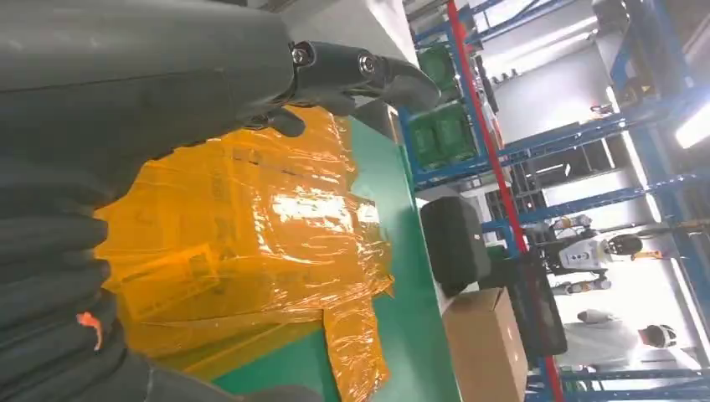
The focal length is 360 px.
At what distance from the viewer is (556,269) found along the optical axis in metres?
2.744

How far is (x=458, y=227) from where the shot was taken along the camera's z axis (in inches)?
32.58

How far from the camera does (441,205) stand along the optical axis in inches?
33.28
